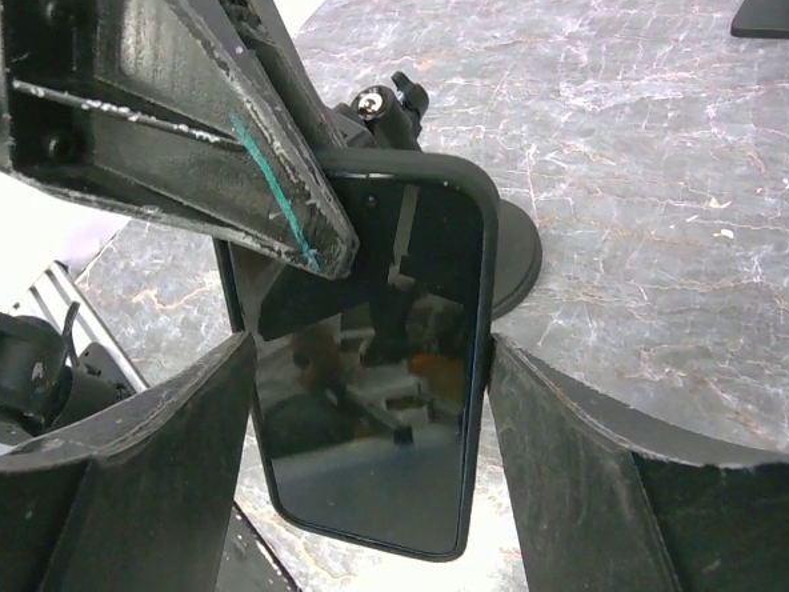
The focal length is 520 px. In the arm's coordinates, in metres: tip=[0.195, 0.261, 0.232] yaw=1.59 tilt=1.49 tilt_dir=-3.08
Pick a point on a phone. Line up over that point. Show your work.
Phone: pixel (372, 375)
Spot straight below the gripper: (370, 345)
Offset right in the image ≈ -0.001 m
Offset up in the image ≈ -0.007 m
Image right, in the arm's axes = (cos(yaw), sin(yaw)) = (cos(1.59), sin(1.59)) = (-0.019, 1.000)
Image up, in the arm's axes = (-sin(yaw), cos(yaw)) = (-1.000, -0.019)
Move = offset right × image right + offset up × image up = -0.001 × (-0.019, 1.000) + (-0.007) × (-1.000, -0.019) = (0.007, -0.001) m
New position = tip + move = (0.195, 0.261) + (0.007, -0.001) = (0.202, 0.260) m
Length of the move = √(0.007² + (-0.001)²) = 0.007 m
Lined up already (within 0.02 m)? 0.007 < 0.02, so yes
